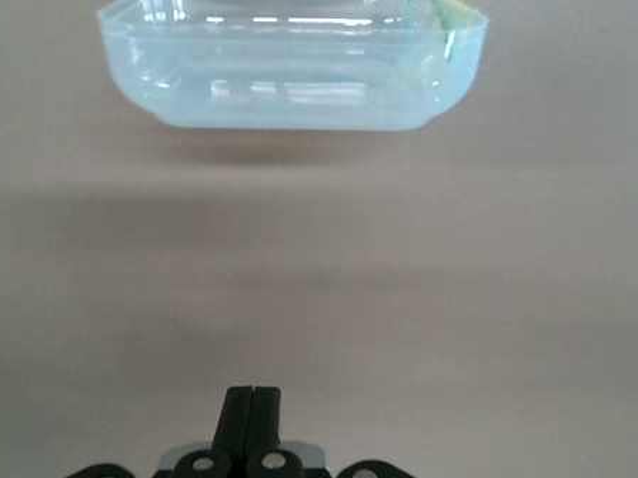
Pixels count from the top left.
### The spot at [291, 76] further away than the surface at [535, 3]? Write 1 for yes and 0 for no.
0

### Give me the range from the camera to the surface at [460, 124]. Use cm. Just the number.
26.5

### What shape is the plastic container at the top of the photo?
It looks like a rectangle with rounded corners.

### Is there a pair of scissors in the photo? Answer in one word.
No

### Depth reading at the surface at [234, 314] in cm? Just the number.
28.8

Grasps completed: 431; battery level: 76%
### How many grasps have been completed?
431 grasps

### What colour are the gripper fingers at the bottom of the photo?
Mostly black

